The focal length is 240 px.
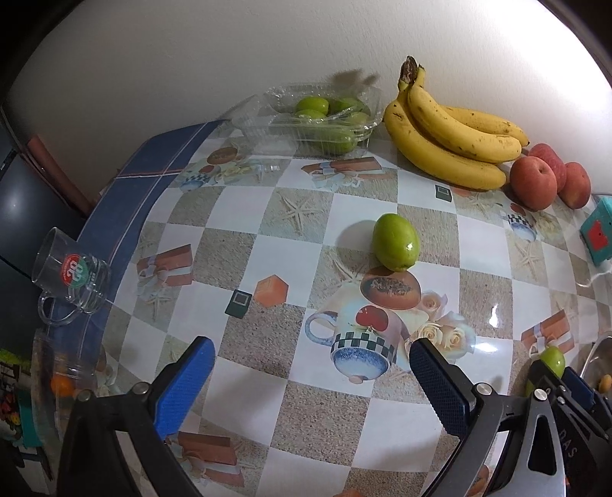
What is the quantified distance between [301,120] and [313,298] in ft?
0.641

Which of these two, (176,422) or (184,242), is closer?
(176,422)

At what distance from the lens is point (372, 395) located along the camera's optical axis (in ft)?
0.522

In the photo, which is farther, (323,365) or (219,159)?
(219,159)

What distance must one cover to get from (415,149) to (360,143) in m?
0.080

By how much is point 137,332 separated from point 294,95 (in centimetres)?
39.8

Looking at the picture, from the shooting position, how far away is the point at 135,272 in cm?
24.1

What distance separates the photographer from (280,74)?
0.941ft

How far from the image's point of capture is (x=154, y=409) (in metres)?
0.054

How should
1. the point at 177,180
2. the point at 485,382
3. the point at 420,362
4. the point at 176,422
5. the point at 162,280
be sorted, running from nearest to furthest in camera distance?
the point at 176,422 → the point at 420,362 → the point at 485,382 → the point at 162,280 → the point at 177,180

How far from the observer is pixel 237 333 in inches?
7.66

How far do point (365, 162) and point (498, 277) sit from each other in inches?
7.96

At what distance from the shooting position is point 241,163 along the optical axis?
291mm

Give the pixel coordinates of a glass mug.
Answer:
[73,273]

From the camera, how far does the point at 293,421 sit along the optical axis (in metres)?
0.157

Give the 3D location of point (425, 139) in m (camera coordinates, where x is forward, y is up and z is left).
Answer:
(0.217, 0.150, -0.133)

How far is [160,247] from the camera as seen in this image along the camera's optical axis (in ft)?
0.814

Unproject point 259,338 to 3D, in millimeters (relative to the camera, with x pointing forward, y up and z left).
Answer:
(190, -58, 42)
